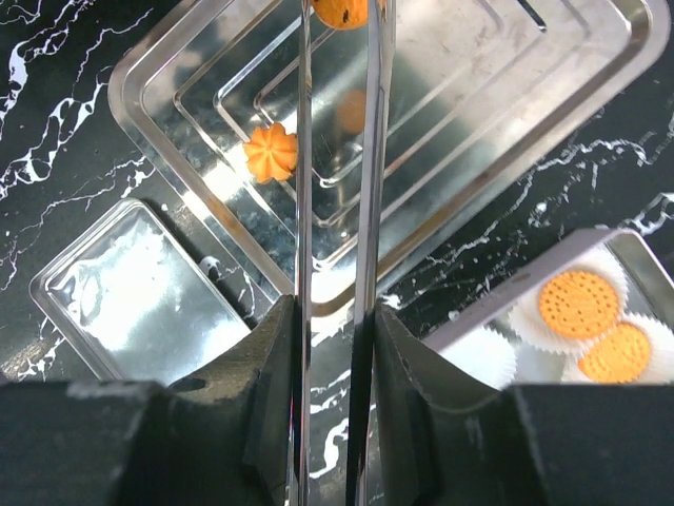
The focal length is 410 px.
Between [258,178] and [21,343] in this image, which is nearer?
[258,178]

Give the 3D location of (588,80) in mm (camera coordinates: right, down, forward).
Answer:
(181, -129, 298)

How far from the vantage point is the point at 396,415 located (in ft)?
0.24

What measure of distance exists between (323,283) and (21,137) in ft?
0.88

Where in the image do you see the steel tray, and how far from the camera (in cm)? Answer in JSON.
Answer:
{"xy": [453, 105], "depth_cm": 30.5}

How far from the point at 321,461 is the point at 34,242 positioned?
292mm

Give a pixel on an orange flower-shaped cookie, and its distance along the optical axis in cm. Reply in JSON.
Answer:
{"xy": [272, 151], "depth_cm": 30.1}

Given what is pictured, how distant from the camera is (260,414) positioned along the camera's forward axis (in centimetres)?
6.4

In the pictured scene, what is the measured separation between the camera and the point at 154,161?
30.9 centimetres

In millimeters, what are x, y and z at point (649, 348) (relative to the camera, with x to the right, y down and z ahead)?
(219, 65, 290)

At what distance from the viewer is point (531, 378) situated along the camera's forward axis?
0.977 feet

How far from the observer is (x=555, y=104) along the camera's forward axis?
301 mm

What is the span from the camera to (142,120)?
0.31 meters

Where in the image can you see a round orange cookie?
(342, 11)

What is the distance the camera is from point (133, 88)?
0.31 m

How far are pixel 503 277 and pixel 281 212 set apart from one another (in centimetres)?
17.7

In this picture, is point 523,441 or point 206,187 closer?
point 523,441

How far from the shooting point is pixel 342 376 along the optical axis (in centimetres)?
32.5

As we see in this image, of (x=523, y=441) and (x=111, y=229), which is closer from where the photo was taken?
(x=523, y=441)

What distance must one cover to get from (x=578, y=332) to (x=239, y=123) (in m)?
0.29
